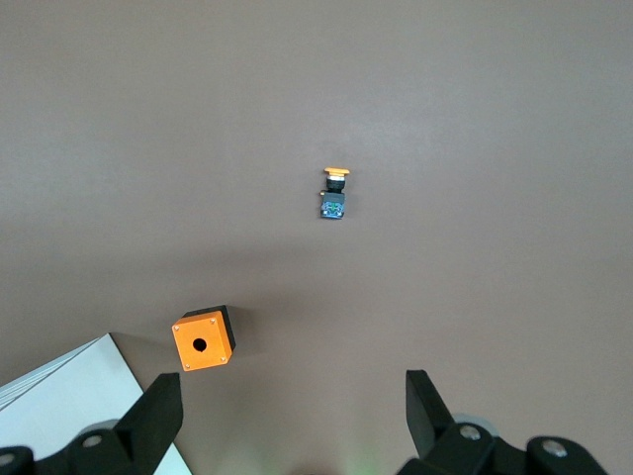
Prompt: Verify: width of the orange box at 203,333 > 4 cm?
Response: yep

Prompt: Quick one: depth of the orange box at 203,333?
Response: approx. 58.8 cm

